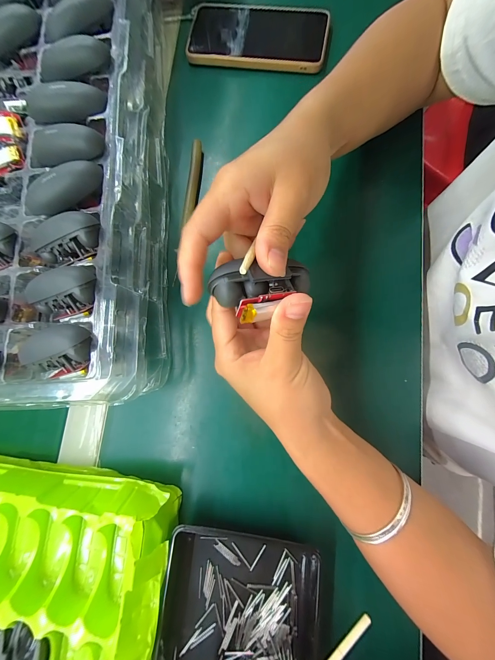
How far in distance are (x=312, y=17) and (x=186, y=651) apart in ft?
2.195

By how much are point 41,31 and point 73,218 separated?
8.31 inches

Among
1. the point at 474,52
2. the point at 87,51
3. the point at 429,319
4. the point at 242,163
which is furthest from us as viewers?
the point at 429,319

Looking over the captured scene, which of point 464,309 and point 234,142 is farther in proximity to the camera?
point 234,142

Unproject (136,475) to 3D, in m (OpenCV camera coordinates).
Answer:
(-0.108, 0.142, 0.242)

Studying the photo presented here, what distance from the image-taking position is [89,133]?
195 mm

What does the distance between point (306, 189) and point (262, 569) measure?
301 mm

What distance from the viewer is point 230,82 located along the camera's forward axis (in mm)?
311

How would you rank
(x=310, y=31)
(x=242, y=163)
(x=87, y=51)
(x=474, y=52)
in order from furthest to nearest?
(x=310, y=31) > (x=87, y=51) > (x=474, y=52) > (x=242, y=163)

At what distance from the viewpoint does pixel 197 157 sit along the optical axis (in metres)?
0.277

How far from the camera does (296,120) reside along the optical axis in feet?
0.491

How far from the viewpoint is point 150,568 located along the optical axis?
186 millimetres

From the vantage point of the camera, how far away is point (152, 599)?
190 mm

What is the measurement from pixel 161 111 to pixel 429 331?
39.7 centimetres

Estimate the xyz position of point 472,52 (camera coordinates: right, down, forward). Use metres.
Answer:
(0.168, -0.208, 0.186)

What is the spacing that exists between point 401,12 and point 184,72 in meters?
0.246

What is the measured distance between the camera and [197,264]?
137 mm

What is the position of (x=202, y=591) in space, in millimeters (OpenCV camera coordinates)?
(-40, 230, 218)

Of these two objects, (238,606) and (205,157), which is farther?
(205,157)

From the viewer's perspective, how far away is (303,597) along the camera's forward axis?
209 millimetres

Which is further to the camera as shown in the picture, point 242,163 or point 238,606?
point 238,606

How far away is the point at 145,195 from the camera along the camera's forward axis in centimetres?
21.9
